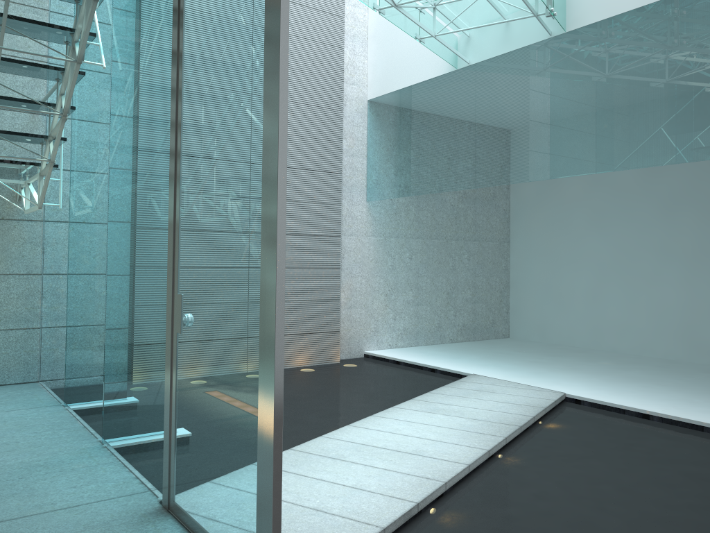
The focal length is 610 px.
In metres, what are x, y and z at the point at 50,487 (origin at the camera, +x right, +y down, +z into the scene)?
(-1.24, 0.99, 2.50)

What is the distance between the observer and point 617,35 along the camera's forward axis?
421cm

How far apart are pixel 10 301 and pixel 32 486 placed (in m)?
2.41

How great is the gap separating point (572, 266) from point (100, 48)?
561cm

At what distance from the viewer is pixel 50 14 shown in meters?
4.62

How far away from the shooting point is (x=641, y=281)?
252 inches

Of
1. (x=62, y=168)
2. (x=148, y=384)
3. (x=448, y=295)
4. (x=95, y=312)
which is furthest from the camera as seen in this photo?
(x=448, y=295)

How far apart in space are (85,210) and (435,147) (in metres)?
3.20

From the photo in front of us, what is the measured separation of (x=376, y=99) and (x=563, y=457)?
4.22m

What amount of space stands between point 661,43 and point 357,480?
3.31 metres

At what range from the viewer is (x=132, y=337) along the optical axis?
2.73 metres

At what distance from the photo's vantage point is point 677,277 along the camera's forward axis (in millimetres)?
6106

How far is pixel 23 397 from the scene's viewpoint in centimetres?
412

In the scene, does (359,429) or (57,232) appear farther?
(57,232)

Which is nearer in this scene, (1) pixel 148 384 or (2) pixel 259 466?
(2) pixel 259 466

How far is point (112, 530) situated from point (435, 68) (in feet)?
15.4

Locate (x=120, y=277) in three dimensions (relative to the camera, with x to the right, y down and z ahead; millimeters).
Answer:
(-1106, 151, 2904)

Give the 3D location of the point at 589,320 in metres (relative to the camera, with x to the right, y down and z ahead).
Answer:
(2.62, 0.85, 6.88)

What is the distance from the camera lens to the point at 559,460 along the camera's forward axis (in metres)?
3.11

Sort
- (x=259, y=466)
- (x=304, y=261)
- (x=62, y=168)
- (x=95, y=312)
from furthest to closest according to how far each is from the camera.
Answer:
1. (x=304, y=261)
2. (x=62, y=168)
3. (x=95, y=312)
4. (x=259, y=466)

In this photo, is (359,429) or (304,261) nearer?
(359,429)

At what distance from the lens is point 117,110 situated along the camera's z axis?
303 cm

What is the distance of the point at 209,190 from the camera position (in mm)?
2060
